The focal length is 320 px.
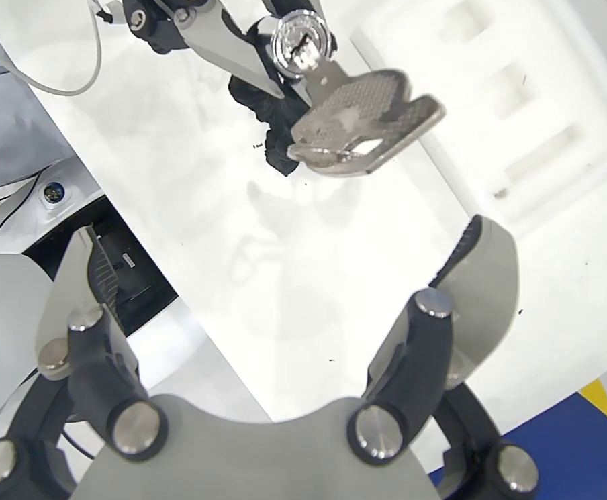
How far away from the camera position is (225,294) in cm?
44.8

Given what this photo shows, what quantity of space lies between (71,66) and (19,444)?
48.6 centimetres

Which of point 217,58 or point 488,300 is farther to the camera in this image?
point 217,58

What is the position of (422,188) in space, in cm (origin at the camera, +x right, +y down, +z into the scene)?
(14.9, -7.7, 41.9)

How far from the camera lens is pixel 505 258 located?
0.307 ft

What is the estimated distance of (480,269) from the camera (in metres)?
0.093

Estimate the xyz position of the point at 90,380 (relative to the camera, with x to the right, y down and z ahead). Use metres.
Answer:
(-0.047, 0.029, 0.068)

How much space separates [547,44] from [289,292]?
429mm

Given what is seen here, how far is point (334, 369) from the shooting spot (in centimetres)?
47.5

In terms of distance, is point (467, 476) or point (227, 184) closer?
point (467, 476)

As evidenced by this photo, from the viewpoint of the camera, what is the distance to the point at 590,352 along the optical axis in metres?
0.471

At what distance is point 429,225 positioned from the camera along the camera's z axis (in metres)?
0.430

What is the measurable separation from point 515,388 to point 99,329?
1.834 feet

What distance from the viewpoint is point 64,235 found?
716 mm

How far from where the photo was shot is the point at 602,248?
0.438 meters

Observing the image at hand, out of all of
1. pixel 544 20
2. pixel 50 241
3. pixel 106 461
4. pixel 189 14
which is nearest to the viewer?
pixel 106 461

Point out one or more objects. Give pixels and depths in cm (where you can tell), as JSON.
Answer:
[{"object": "key", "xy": [361, 127]}, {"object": "white foam tray", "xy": [583, 88], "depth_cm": 35.6}]

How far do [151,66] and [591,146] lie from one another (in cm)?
54.9
